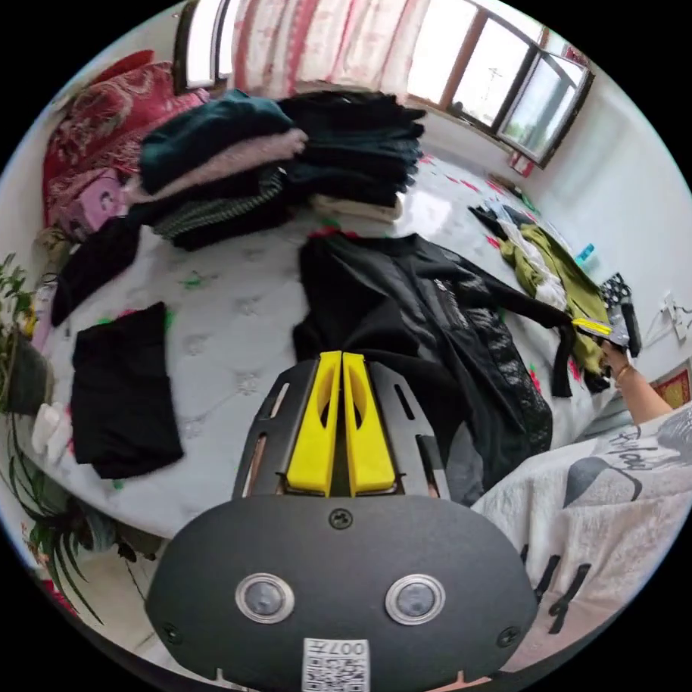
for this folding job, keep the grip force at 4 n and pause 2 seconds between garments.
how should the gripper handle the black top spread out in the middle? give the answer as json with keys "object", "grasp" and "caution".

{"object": "black long-sleeved top", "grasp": "pinch the fabric at an edge or cuff", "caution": "lift slowly so it doesn't bunch up or drag other clothes"}

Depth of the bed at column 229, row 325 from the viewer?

about 38.4 centimeters

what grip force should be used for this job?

the grip force should be 4 n.

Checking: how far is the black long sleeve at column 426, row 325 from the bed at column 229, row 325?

about 39.9 centimeters

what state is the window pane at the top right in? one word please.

open

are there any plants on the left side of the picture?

yes, there are some green plants along the left edge.

